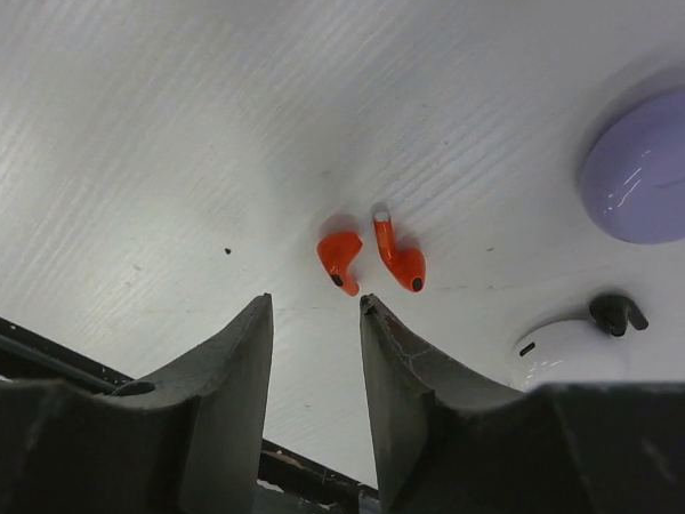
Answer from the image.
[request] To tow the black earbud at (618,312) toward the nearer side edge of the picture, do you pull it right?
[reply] Yes.
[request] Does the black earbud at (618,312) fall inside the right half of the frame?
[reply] Yes.
